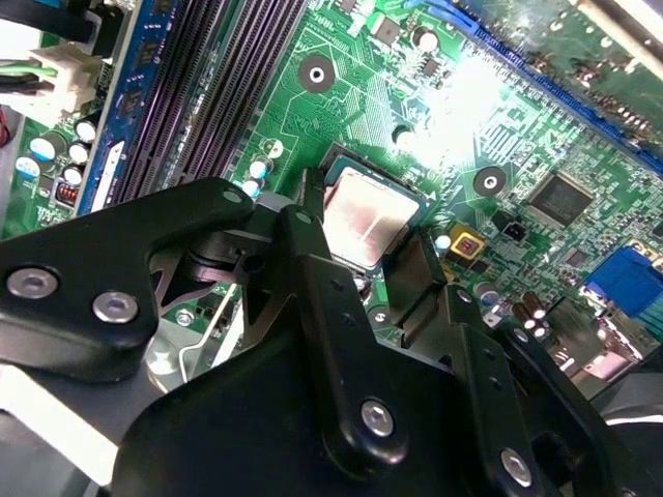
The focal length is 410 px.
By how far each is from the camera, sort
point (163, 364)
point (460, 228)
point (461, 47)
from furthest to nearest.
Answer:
point (163, 364)
point (460, 228)
point (461, 47)

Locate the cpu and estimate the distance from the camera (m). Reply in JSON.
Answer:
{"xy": [368, 212], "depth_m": 0.147}

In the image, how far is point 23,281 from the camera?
61mm

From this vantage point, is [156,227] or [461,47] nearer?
[156,227]

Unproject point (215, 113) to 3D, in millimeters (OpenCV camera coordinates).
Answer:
(-39, -45, 139)

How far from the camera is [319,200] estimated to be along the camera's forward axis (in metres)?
0.133

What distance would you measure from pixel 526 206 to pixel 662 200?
2.11 inches

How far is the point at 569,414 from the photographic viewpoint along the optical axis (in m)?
0.096

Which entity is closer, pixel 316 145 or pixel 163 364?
pixel 316 145

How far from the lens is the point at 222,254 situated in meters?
0.104

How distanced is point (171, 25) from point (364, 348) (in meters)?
0.109

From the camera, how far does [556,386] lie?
0.102 m

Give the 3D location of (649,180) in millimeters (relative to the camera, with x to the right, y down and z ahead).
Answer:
(122, -25, 155)

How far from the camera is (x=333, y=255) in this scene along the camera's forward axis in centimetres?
15.8

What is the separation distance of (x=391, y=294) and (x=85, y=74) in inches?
4.70

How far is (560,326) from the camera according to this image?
0.179m

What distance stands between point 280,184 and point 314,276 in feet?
0.246

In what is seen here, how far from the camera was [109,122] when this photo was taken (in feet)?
0.366
